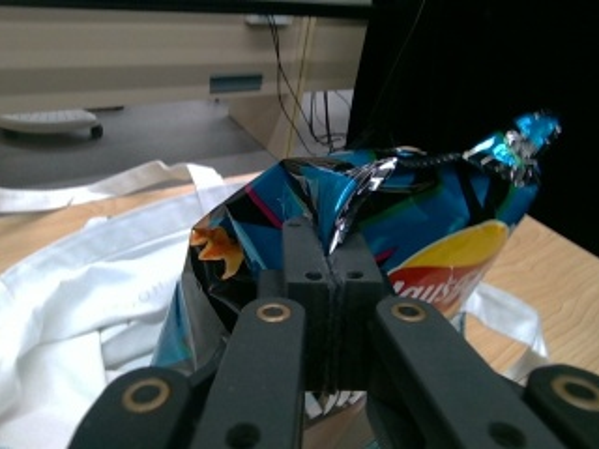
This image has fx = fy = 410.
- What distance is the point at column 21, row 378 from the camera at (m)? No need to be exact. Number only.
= 0.23
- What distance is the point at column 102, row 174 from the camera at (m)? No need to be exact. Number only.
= 1.51
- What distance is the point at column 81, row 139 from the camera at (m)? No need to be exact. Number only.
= 1.70
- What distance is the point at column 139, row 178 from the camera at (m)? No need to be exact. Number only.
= 0.44
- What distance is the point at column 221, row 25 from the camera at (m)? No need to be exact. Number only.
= 1.32
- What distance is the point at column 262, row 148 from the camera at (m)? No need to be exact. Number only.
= 1.89
